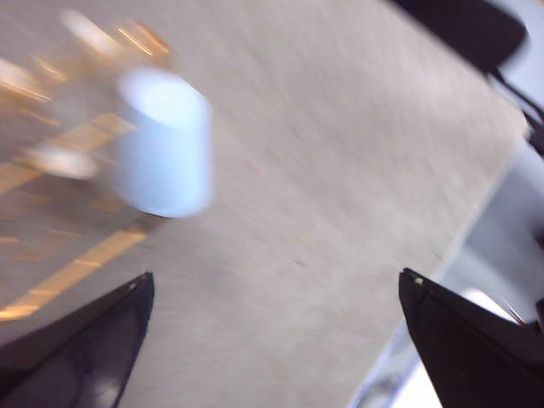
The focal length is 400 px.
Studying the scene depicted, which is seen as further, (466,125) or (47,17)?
(466,125)

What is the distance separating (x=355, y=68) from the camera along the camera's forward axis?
24.71 inches

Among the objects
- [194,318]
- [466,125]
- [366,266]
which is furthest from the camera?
[466,125]

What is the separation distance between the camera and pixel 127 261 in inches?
15.87

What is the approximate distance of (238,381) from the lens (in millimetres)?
375

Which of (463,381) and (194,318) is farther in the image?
(194,318)

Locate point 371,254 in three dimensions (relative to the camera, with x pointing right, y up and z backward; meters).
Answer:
(0.119, -0.061, -0.474)

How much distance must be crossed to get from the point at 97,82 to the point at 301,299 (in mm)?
359

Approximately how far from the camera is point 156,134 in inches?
12.46

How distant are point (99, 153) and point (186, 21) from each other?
25.6 centimetres

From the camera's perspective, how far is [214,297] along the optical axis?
0.406 metres

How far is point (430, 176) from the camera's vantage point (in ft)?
1.826

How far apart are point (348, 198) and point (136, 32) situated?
36.6 cm

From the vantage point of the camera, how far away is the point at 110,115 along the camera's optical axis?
0.477 meters

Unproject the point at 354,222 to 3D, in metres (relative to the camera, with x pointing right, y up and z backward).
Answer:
(0.102, -0.023, -0.491)

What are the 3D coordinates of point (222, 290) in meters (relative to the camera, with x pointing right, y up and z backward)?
(-0.051, -0.090, -0.411)

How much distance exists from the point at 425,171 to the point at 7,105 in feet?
1.729

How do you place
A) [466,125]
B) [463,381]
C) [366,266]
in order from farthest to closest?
[466,125], [366,266], [463,381]

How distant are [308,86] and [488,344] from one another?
1.766 ft

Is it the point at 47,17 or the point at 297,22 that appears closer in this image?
the point at 47,17

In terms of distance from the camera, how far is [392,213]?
0.510m

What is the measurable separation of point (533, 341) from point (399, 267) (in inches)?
15.96

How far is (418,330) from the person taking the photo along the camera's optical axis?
0.117 meters
